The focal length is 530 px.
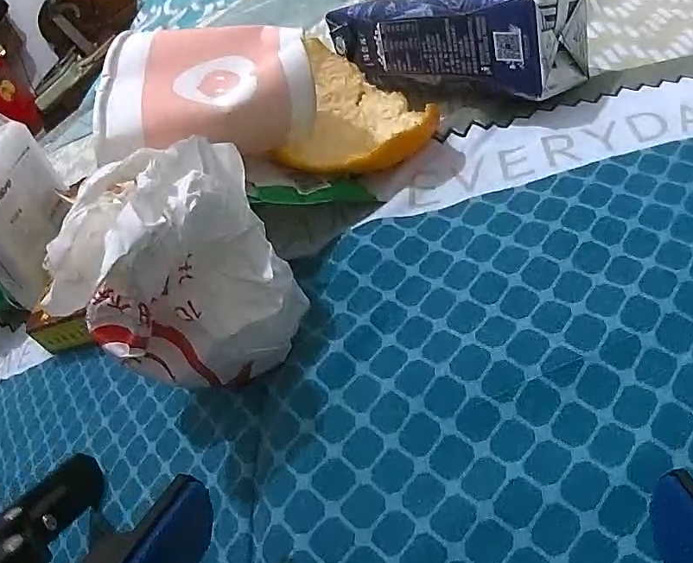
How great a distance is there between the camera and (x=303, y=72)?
0.194 metres

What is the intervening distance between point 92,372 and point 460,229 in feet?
0.573

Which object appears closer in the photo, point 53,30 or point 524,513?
point 524,513

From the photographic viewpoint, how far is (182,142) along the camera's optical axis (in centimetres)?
15.0

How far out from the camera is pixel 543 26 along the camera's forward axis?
0.172 meters

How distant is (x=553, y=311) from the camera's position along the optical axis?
140 mm

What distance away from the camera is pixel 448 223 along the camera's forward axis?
0.180 m

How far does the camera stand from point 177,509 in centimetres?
9.7

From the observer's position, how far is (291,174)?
20.8cm

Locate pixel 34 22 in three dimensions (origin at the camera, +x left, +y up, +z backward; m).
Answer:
(1.368, 1.123, -1.795)

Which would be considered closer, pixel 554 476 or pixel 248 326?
pixel 554 476

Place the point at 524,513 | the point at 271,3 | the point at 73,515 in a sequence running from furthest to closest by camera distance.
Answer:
the point at 271,3 > the point at 73,515 > the point at 524,513

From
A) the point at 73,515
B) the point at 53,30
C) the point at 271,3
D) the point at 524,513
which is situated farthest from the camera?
the point at 53,30

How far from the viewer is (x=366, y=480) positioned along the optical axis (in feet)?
0.435

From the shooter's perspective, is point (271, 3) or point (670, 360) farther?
point (271, 3)

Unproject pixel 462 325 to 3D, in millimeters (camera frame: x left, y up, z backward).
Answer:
(-33, -12, -151)

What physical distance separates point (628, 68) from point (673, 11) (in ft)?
0.252

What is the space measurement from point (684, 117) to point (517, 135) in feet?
0.221

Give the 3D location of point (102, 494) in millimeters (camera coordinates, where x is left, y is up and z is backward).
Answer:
(95, -77, -175)

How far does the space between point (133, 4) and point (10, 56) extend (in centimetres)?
56.5

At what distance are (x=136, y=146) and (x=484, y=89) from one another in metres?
0.134

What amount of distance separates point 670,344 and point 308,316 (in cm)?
11.4

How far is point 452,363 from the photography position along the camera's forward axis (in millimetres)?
144
